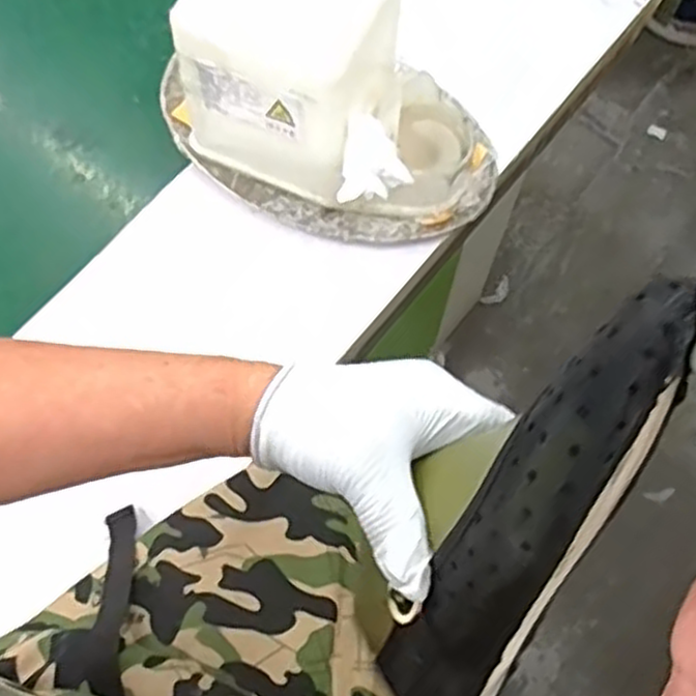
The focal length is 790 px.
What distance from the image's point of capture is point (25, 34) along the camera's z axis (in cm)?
91.6

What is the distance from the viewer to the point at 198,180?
761mm

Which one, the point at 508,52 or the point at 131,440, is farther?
the point at 508,52

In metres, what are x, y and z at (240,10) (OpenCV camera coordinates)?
(-0.085, -0.264, 0.636)

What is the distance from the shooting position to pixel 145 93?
88.9cm

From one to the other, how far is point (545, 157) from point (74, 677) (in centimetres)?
152.0

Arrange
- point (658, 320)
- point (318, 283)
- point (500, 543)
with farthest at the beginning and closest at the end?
1. point (318, 283)
2. point (500, 543)
3. point (658, 320)

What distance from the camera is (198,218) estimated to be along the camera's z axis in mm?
750

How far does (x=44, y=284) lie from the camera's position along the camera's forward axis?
810 millimetres

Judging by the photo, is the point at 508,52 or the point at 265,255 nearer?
the point at 265,255

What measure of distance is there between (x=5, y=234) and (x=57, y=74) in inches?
8.26

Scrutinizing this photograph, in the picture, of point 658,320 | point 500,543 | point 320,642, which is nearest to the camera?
point 658,320

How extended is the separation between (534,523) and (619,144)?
1.637 m

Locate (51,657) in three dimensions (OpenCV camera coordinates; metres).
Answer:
(-0.193, 0.201, 0.495)

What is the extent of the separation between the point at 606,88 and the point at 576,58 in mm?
1009

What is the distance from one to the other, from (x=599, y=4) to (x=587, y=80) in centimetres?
11.4

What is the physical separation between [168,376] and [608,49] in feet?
2.232

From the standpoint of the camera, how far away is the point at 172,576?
56.8 centimetres

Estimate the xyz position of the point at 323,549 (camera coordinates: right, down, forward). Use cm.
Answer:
(-1.9, 15.1, 58.2)

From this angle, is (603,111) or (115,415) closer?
(115,415)

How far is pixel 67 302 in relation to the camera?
738 mm

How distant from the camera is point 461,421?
38.0 centimetres

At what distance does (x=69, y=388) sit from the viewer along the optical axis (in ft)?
1.234
